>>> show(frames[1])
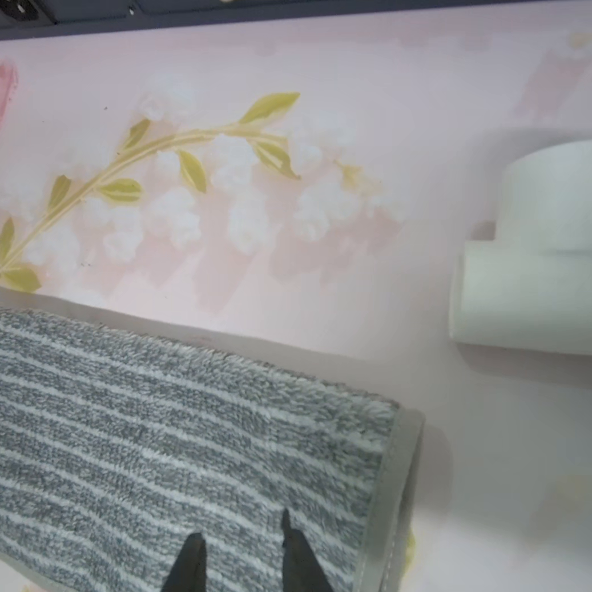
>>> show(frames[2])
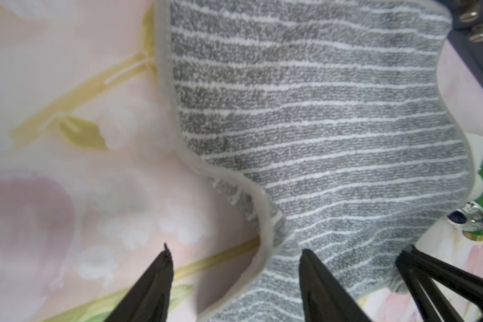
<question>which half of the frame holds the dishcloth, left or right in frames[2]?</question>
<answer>Right</answer>
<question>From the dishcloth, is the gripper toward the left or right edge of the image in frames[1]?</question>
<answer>Right</answer>
